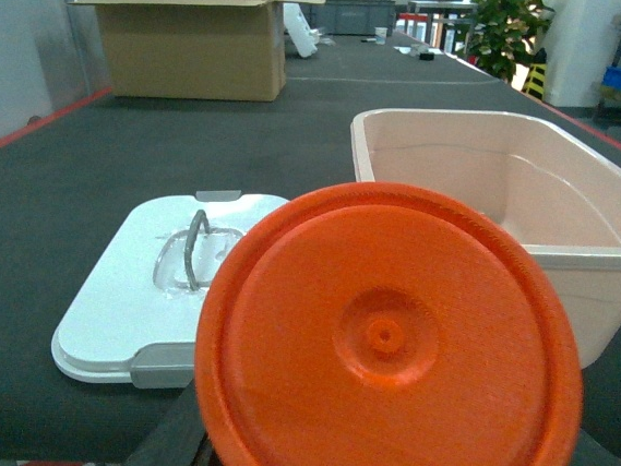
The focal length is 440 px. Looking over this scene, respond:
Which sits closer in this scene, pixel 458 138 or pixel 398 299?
pixel 398 299

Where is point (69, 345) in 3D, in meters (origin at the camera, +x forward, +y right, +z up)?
(0.382, -0.213, -0.100)

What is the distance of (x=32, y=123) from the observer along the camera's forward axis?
1.053 meters

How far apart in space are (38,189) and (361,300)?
30.92 inches

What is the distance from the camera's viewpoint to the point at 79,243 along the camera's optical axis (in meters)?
0.558

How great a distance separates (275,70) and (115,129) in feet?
1.603

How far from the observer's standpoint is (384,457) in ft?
0.196

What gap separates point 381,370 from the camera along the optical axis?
63 mm

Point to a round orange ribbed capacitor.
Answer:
(387, 347)

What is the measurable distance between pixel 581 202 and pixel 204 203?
18.14 inches

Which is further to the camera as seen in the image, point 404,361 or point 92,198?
point 92,198

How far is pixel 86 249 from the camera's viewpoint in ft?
1.789

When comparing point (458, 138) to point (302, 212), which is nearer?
point (302, 212)

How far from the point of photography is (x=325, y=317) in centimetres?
6.3

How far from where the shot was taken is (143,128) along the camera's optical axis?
1.007 m

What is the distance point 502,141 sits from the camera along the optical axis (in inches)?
21.79

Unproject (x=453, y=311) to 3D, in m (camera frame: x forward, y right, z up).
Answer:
(0.063, 0.021, -0.012)
